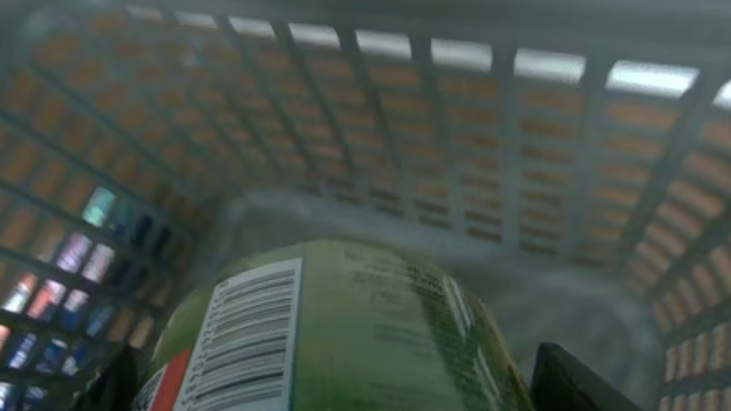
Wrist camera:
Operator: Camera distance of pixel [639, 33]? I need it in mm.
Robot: Estimated at 191 millimeters.
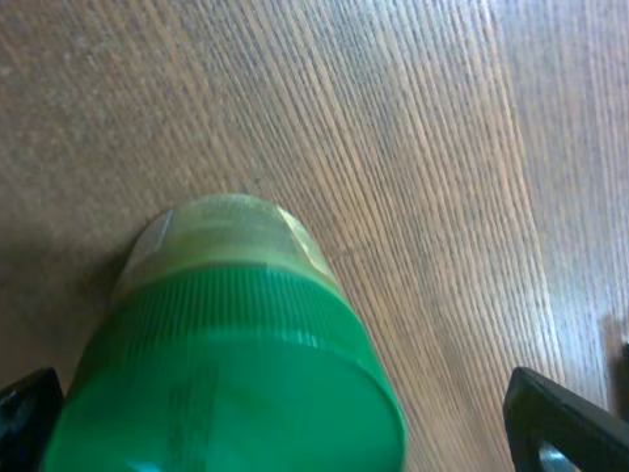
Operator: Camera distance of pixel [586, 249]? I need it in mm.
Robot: Estimated at 182 millimeters.
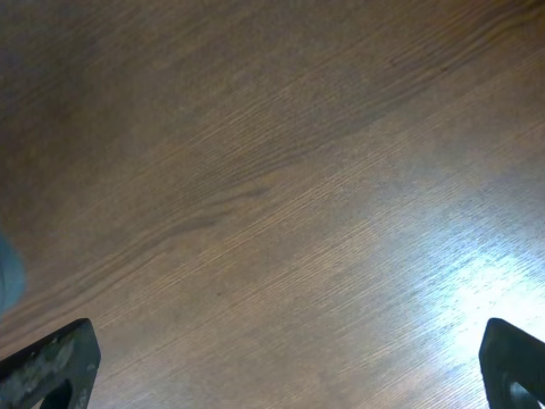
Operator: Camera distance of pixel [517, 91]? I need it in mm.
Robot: Estimated at 311 millimeters.
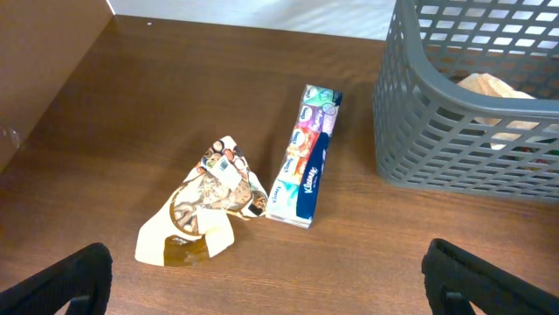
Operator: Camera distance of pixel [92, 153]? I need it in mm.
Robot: Estimated at 541 millimeters.
